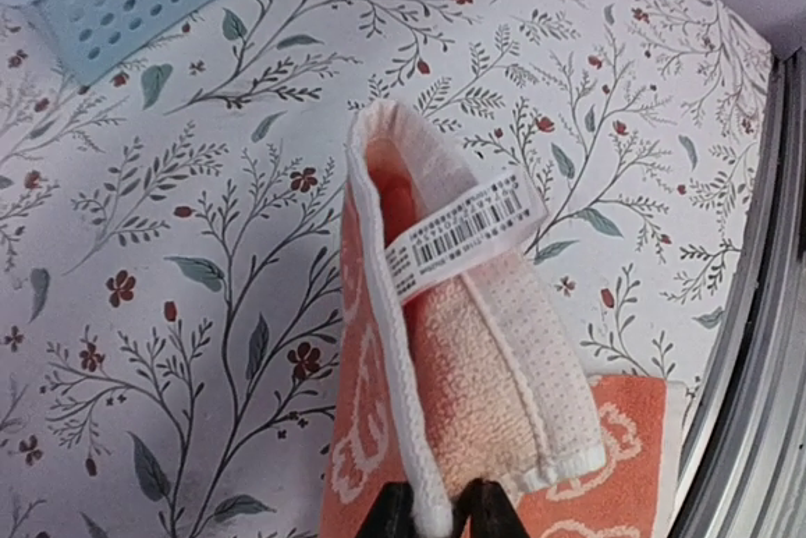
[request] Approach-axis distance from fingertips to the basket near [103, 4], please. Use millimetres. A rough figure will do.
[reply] About 155 millimetres
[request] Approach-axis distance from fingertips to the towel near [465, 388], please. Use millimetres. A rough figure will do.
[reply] About 10 millimetres
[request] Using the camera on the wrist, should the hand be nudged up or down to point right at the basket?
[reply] Up
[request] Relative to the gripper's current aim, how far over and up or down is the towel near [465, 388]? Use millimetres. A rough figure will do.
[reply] Right: 4 millimetres, up: 24 millimetres
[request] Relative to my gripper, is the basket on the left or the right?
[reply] Left
